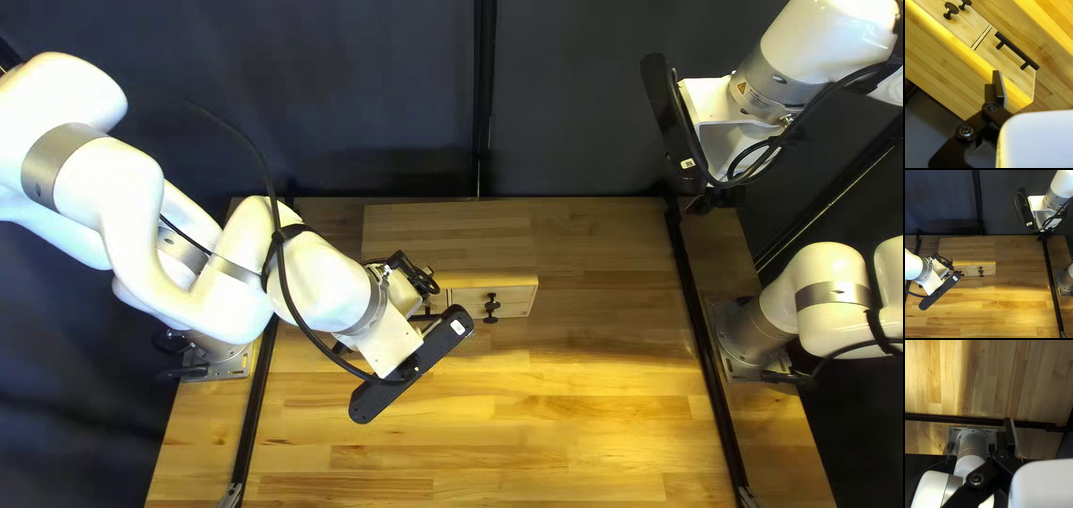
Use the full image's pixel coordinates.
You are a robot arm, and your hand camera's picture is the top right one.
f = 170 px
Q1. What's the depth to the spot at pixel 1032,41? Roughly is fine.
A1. around 44 cm

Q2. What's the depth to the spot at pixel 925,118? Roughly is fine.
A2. around 55 cm

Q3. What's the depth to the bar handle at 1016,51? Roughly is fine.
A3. around 37 cm

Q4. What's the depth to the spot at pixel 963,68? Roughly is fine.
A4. around 34 cm

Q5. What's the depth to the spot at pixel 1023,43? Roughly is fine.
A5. around 44 cm

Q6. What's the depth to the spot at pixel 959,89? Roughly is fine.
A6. around 38 cm

